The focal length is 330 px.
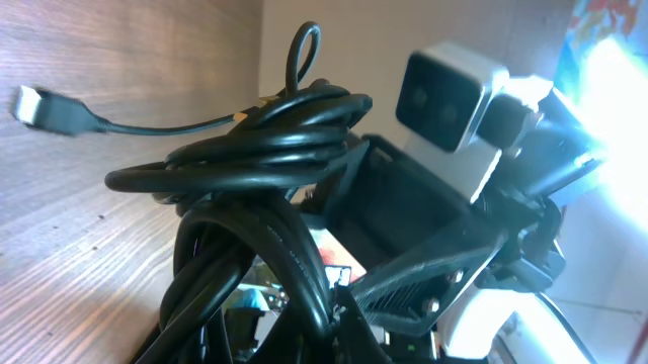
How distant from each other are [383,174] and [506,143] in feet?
0.213

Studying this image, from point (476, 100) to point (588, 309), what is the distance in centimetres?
329.7

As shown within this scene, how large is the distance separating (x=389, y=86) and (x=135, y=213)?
685 millimetres

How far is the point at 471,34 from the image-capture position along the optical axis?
0.821 meters

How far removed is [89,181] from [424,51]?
33.5 centimetres

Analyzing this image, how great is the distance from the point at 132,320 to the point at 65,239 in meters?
0.183

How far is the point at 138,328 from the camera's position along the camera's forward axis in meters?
0.451

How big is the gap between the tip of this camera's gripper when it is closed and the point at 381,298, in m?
0.049

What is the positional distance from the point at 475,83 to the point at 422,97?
27mm

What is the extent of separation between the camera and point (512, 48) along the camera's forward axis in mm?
824

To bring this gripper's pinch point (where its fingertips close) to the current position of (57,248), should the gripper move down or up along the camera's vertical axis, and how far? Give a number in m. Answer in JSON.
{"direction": "down", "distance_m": 0.026}

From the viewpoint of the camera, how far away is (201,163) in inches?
3.61

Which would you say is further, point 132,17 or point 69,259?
point 132,17

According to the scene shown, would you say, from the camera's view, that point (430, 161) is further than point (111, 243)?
No

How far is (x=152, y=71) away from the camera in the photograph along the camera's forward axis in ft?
1.326

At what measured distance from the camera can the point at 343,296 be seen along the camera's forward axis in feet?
0.267

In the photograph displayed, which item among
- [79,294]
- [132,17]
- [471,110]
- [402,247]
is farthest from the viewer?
[132,17]

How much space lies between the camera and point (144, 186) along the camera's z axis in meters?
0.089

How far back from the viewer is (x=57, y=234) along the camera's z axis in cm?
29.4

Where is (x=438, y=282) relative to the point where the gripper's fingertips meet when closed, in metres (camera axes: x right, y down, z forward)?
(0.055, 0.014, 0.060)

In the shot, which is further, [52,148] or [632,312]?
[632,312]

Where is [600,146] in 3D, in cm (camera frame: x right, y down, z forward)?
(16.0, -2.1, 18.9)

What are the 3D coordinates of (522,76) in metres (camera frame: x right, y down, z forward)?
(0.513, -0.277, 0.843)

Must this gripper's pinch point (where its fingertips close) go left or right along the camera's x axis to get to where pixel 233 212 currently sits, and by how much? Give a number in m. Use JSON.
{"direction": "left", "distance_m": 0.022}

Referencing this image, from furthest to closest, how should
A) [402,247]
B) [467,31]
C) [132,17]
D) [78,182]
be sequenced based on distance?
[467,31] > [132,17] > [78,182] > [402,247]

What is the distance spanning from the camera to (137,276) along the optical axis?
0.432 metres

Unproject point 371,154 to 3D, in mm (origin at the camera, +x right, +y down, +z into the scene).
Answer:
(27, -17, 195)
